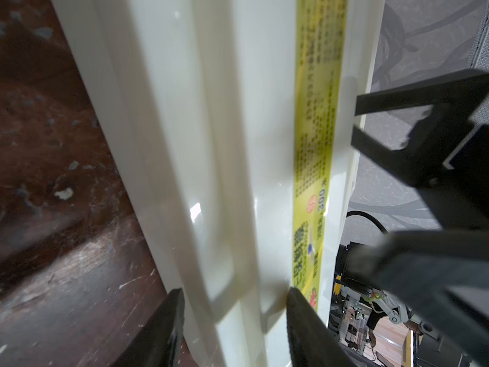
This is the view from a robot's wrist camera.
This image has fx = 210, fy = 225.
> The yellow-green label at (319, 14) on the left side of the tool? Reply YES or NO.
NO.
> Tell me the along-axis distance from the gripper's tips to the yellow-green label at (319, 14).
0.010 m.
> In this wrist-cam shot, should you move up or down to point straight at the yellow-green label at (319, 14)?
Looks like up.
